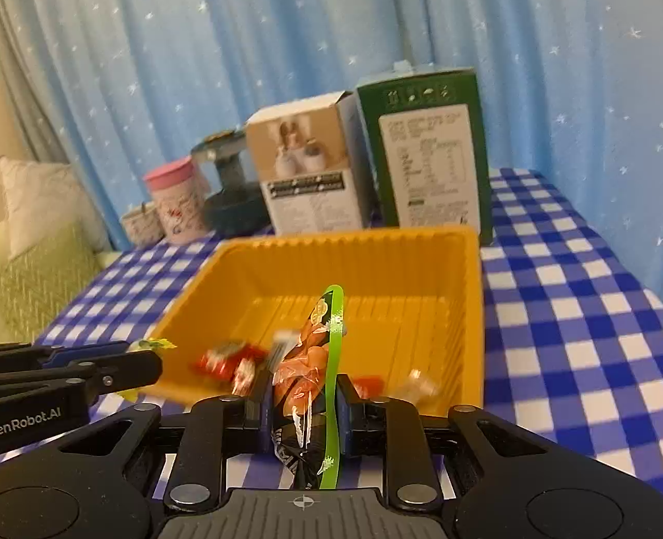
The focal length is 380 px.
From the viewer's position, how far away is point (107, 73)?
0.885 meters

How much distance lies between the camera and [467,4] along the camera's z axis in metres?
0.499

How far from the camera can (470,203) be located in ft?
1.352

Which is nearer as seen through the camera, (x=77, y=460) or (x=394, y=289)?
(x=77, y=460)

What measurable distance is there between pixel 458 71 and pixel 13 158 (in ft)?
5.475

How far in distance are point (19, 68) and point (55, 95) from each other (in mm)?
322

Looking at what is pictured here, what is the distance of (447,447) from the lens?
0.081m

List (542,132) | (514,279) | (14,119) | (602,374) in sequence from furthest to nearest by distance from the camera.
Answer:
1. (14,119)
2. (542,132)
3. (514,279)
4. (602,374)

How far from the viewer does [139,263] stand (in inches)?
24.73

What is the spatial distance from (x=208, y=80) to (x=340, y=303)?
0.852m

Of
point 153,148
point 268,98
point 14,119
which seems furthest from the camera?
point 14,119

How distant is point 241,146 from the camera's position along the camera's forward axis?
0.572 m

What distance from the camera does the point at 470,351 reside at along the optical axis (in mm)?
229

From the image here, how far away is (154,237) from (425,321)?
1.836ft

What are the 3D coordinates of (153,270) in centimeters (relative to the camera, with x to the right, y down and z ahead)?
(-29.2, -0.1, 59.0)

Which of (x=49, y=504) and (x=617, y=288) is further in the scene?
(x=617, y=288)

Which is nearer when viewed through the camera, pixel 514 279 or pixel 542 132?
pixel 514 279

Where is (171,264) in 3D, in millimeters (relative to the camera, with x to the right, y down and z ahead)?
(-258, -9, 589)

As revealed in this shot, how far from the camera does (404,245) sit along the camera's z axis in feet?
1.176

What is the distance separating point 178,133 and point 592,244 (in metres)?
0.971

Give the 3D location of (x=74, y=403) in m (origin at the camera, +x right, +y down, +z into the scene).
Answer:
(-0.094, 0.049, 0.113)

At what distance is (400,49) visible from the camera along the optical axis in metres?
0.597

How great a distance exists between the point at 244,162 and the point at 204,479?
580 millimetres
